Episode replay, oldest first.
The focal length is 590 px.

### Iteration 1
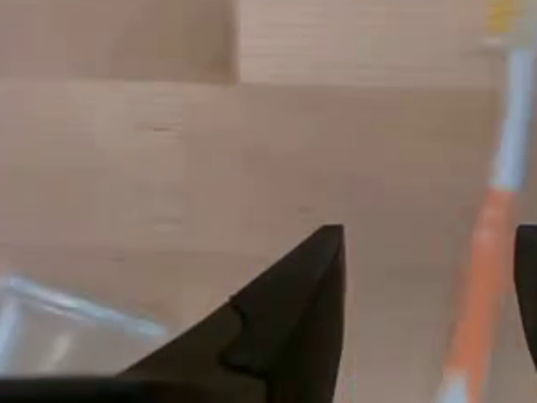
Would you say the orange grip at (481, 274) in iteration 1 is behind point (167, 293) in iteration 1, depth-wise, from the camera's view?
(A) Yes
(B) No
(B) No
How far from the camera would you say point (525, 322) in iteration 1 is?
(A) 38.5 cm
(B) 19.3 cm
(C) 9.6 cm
(C) 9.6 cm

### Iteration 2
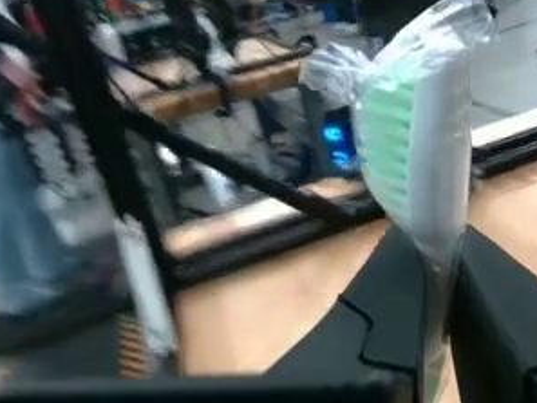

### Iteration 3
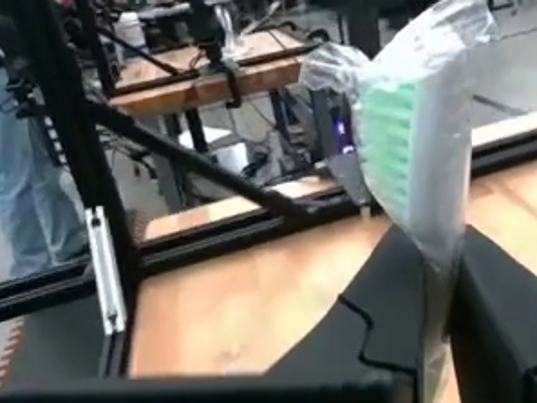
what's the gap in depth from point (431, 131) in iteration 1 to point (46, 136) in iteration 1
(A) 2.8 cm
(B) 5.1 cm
(A) 2.8 cm
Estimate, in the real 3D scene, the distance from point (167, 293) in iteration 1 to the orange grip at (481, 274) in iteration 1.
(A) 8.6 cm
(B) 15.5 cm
(A) 8.6 cm
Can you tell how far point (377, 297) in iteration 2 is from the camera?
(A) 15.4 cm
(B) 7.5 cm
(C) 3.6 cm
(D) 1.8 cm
(B) 7.5 cm
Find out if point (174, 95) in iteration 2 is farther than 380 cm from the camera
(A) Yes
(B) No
(B) No
